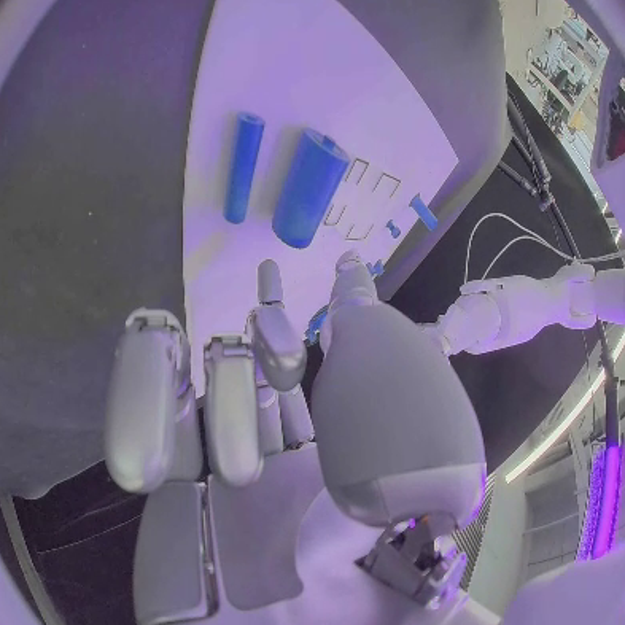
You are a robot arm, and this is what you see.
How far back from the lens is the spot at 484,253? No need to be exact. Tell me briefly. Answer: Close to 565 millimeters.
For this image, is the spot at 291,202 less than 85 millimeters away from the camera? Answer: No.
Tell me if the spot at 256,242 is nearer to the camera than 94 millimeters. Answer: No.
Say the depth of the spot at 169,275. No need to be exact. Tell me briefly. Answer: Estimated at 130 millimeters.
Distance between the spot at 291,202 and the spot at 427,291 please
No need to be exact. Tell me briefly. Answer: Around 711 millimeters, point to point.
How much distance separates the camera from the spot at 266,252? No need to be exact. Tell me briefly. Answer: Roughly 177 millimeters from the viewpoint.
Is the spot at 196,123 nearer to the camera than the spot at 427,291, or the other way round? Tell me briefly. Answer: Going with the spot at 196,123.
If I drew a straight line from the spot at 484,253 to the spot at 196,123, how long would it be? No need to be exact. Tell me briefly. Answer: approx 794 millimeters
